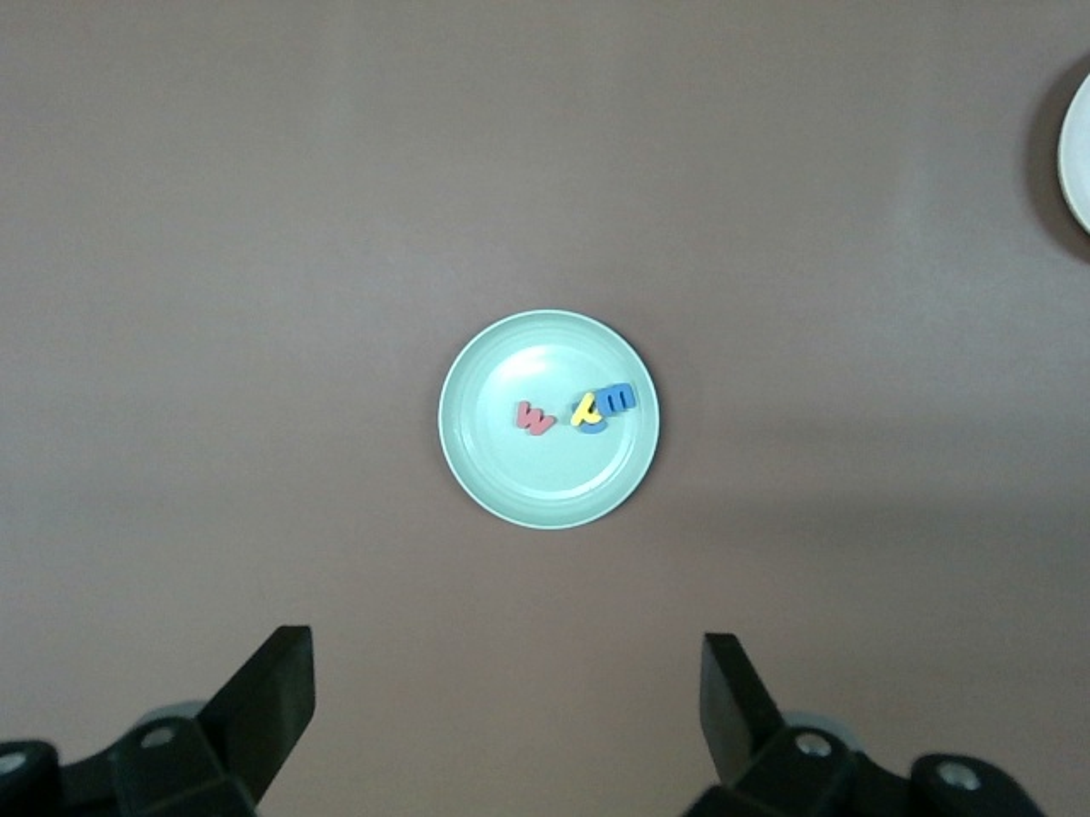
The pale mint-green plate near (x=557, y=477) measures 200 millimetres across.
